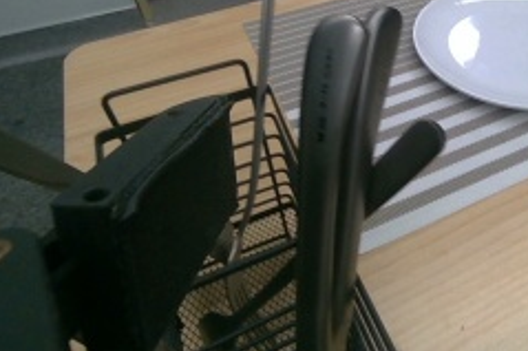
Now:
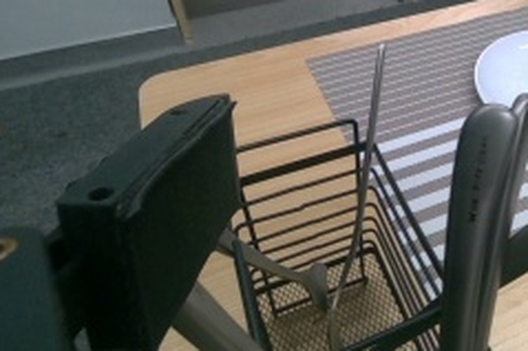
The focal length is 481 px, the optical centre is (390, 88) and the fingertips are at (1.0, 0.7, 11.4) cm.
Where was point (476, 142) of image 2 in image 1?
[321, 55]
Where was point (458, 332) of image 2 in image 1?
[318, 262]
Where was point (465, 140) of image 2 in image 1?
[311, 53]
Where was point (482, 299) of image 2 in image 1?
[342, 226]
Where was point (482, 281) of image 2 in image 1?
[339, 206]
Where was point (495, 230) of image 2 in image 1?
[351, 153]
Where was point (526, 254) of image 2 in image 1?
[389, 179]
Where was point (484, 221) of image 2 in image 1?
[337, 142]
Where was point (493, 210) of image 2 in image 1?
[346, 131]
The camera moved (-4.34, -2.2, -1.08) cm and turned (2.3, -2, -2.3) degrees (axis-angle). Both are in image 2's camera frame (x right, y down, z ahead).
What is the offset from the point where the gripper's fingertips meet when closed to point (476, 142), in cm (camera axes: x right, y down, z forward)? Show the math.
In image 1: (321, 55)
Lens distortion: small
With the camera's turn undone = (321, 55) rotated by (-2.3, 2, 2.3) degrees = (339, 72)
Shift in x = 339 − 476 = -137 px
Pixels from centre = 339 − 390 = -51 px
Depth = (focal length × move right − pixels from centre × move ahead) / shift = (481 × (-4.34) − (-51) × (-1.08)) / (-137) = (-2087.54 − 55.08) / (-137) = -2142.62 / (-137) = 15.6 cm
Right of the camera = (x − centre x) × depth / focal length = (476 − 390) × 15.6 / 481 = 2.8 cm
Down from the camera = (y − centre y) × depth / focal length = (142 − 88) × 15.6 / 481 = 1.8 cm
Offset = (right, down, depth) − fingertips = (2.8, 1.8, 15.6) − (1.0, 0.7, 11.4) = (1.8, 1.1, 4.2) cm
Between the fingers? no
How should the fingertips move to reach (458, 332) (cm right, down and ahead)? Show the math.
In image 1: (318, 262)
Lens distortion: small
With the camera's turn undone = (318, 262) rotated by (-2.3, 2, 2.3) degrees = (327, 281)
Shift in x = 327 − 458 = -131 px
Pixels from centre = 327 − 390 = -63 px
Depth = (focal length × move right − pixels from centre × move ahead) / shift = (481 × (-4.34) − (-63) × (-1.08)) / (-131) = (-2087.54 − 68.04) / (-131) = -2155.58 / (-131) = 16.5 cm
Right of the camera = (x − centre x) × depth / focal length = (458 − 390) × 16.5 / 481 = 2.3 cm
Down from the camera = (y − centre y) × depth / focal length = (332 − 88) × 16.5 / 481 = 8.4 cm
Offset = (right, down, depth) − fingertips = (2.3, 8.4, 16.5) − (1.0, 0.7, 11.4) = (1.3, 7.7, 5.1) cm
Between the fingers? no
